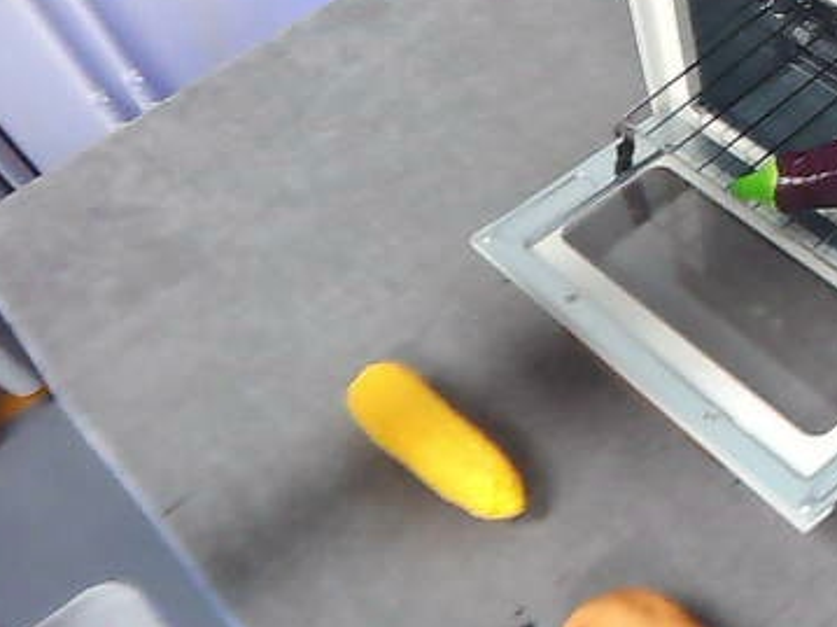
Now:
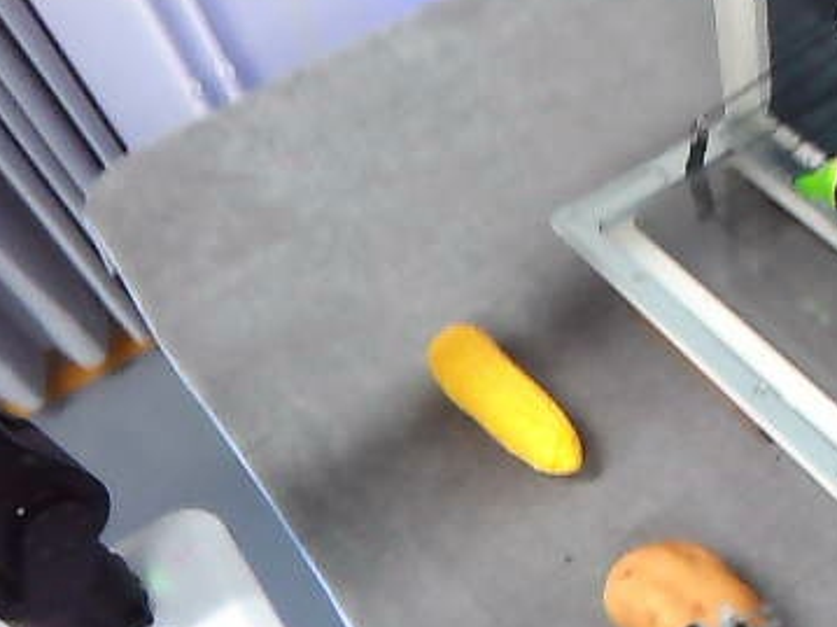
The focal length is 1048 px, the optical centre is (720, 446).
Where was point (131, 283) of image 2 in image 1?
[25, 334]
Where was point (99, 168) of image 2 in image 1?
[7, 194]
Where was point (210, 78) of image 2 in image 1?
[117, 86]
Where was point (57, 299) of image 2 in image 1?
out of view
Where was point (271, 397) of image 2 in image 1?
[184, 454]
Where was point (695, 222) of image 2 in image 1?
[630, 229]
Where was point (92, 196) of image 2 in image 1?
out of view
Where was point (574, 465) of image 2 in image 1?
[517, 507]
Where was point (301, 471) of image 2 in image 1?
[223, 534]
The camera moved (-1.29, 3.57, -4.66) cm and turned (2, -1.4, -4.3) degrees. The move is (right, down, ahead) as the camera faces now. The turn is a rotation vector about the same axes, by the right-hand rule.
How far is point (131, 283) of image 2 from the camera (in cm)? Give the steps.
Match in image 1: (25, 334)
Lens distortion: small
Without the rotation = (25, 334) rotated by (-2, 1.4, 4.3) degrees = (73, 323)
Parallax in x = 73 - 131 = -58 px
Pixels from centre = 73 - 720 = -647 px
Depth = (focal length · move right - pixels from centre · move ahead) / parallax = (1048 · (-1.29) - (-647) · (-4.66)) / (-58) = (-1351.92 - 3015.02) / (-58) = -4366.94 / (-58) = 75.3 cm
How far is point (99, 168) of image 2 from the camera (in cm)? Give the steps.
Match in image 1: (7, 194)
Lens distortion: small
Without the rotation = (7, 194) rotated by (-2, 1.4, 4.3) degrees = (69, 186)
Parallax in x = 69 - 99 = -30 px
Pixels from centre = 69 - 720 = -651 px
Depth = (focal length · move right - pixels from centre · move ahead) / parallax = (1048 · (-1.29) - (-651) · (-4.66)) / (-30) = (-1351.92 - 3033.66) / (-30) = -4385.58 / (-30) = 146.2 cm
